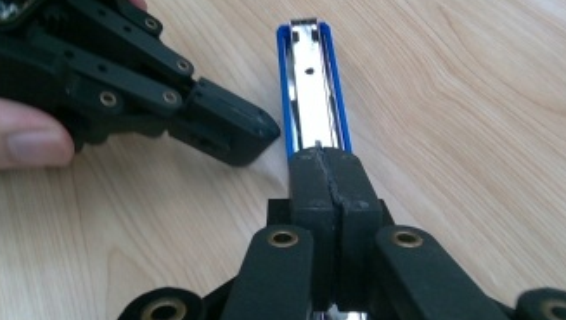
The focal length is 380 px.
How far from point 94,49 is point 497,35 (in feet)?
0.70

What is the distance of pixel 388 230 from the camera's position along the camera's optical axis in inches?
2.83

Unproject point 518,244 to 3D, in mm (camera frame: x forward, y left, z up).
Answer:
(156, -100, -36)

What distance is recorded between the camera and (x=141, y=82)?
0.13 m

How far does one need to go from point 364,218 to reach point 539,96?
17.6cm

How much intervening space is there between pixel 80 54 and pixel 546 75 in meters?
0.22

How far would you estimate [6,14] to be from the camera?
107 mm

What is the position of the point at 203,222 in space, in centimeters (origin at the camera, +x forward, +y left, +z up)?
(16.8, 3.5, -2.8)

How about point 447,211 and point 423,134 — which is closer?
point 447,211

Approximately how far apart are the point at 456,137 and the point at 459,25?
0.274 ft

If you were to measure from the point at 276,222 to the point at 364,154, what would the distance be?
108 millimetres

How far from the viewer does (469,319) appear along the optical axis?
0.05 metres

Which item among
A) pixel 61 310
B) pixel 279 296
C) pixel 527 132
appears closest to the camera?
pixel 279 296

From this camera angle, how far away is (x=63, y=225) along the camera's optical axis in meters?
0.17

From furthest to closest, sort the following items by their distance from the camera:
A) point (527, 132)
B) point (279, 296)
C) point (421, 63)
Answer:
point (421, 63) > point (527, 132) > point (279, 296)

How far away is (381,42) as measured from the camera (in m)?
0.22

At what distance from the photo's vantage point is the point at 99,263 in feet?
0.53

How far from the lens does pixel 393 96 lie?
199 mm

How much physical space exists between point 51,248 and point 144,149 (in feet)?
0.19

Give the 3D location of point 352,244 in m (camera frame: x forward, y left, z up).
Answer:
(0.075, -0.014, -0.017)

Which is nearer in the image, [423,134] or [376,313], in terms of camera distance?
[376,313]

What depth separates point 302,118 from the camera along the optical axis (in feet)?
0.47

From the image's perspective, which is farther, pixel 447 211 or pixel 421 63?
pixel 421 63
